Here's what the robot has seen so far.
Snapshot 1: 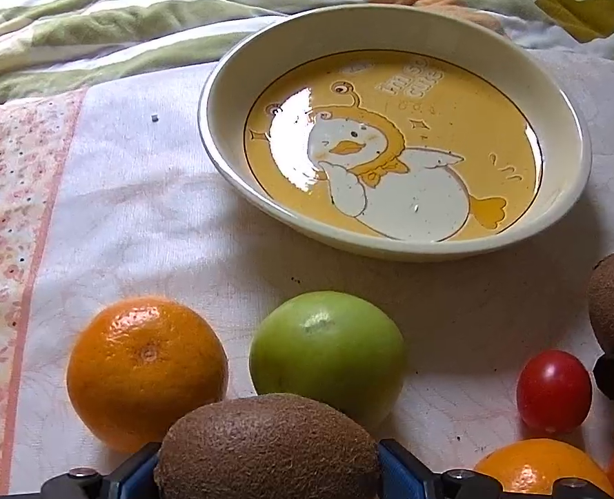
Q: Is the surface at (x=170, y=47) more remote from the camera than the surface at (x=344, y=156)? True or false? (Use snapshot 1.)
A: true
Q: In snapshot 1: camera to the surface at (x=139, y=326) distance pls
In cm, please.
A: 16.9
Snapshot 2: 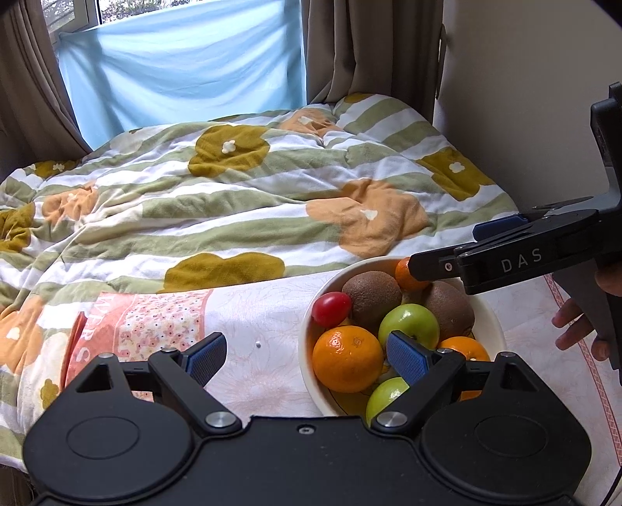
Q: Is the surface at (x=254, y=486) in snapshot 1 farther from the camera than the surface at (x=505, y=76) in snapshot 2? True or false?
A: false
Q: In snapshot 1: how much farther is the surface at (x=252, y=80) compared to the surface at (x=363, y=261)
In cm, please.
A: 5.6
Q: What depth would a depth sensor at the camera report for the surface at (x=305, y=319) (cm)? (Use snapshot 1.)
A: 16.7
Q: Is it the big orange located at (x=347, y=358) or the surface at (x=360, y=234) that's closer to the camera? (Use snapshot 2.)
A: big orange located at (x=347, y=358)
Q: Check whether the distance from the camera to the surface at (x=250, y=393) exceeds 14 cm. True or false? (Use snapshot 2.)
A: true
